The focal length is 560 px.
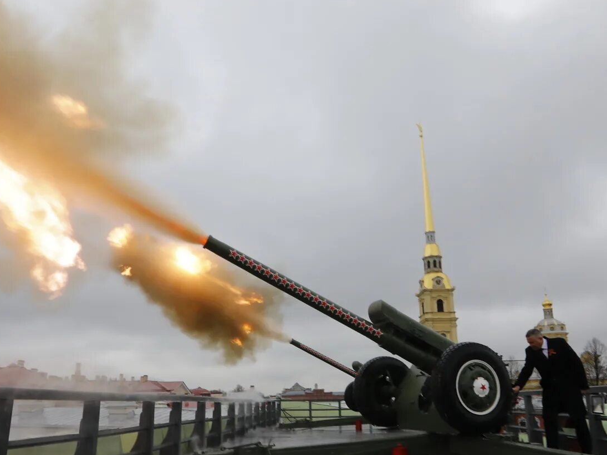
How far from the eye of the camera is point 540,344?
755cm

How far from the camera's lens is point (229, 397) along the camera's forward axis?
13.3 metres

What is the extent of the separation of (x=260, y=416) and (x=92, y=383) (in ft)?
30.9

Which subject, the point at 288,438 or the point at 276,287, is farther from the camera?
the point at 288,438

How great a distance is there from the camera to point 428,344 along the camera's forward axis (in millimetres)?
9013

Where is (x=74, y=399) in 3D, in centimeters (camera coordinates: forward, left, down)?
(536, 227, 172)

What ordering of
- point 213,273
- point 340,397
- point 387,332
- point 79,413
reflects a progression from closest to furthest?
point 79,413 → point 387,332 → point 213,273 → point 340,397

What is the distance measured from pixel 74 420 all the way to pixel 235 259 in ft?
15.4

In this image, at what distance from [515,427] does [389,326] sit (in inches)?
164

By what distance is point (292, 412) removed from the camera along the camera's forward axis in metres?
24.1

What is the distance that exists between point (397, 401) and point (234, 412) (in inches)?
222

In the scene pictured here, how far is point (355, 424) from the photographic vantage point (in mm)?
20246

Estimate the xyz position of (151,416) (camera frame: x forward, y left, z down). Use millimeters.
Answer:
(7799, 2196, 2746)

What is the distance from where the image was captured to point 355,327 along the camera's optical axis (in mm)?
10045

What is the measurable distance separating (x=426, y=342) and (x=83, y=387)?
17.1 feet

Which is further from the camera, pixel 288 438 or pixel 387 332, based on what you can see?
pixel 288 438

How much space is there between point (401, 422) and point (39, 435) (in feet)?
20.4

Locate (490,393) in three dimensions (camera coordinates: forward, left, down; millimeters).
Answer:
(7503, -2531, 2288)

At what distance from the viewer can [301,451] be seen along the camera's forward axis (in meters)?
7.32

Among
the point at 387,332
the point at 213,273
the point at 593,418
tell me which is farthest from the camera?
the point at 213,273

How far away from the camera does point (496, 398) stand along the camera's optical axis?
7.51 m

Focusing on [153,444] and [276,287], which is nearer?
[153,444]

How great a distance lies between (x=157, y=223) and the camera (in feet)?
33.5
